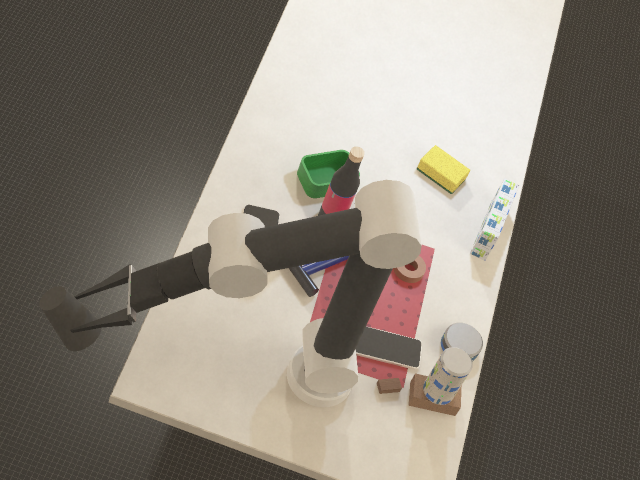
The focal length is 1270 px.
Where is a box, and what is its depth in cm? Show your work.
Location: (494, 219)
Endpoints: (479, 257), (510, 181)
Size in pixels = sqrt((510 - 479)^2 + (257 - 181)^2) = 82 px
True size ≈ 19.4 cm
Distance = focal length * true size / size in pixels = 1270 * 19.4 / 82 = 300.5 cm
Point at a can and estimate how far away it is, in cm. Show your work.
Location: (447, 375)
Endpoints: (434, 367), (461, 385)
Size in pixels = sqrt((461 - 434)^2 + (385 - 367)^2) = 32 px
True size ≈ 6.4 cm
Distance = focal length * true size / size in pixels = 1270 * 6.4 / 32 = 254.0 cm
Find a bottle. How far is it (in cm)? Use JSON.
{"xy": [343, 184], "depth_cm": 268.8}
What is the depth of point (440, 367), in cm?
247.6
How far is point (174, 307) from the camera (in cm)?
258.5
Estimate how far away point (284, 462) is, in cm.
244.7
